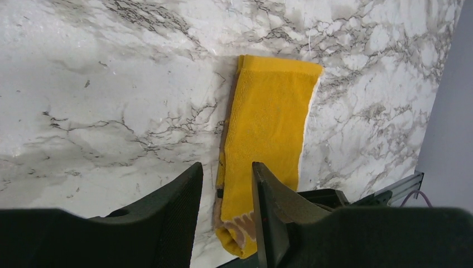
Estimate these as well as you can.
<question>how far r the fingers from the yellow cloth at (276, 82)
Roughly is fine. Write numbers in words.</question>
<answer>Seventeen centimetres.</answer>
